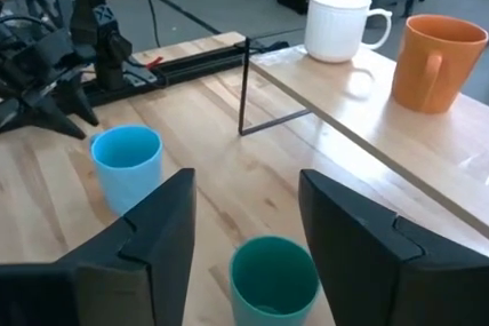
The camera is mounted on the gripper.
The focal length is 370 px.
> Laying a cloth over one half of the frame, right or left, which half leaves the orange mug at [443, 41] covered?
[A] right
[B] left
[A] right
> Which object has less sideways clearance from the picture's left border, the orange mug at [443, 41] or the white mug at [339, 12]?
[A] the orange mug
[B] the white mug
[B] the white mug
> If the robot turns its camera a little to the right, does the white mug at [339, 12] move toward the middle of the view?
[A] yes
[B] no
[A] yes
